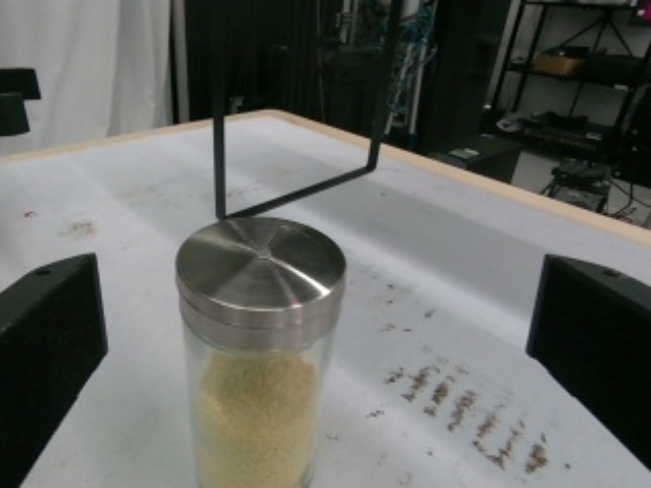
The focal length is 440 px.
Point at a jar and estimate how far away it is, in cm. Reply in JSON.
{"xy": [261, 344], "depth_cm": 11.4}
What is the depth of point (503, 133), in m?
2.878
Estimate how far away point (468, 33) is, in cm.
211.8
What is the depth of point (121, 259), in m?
0.303
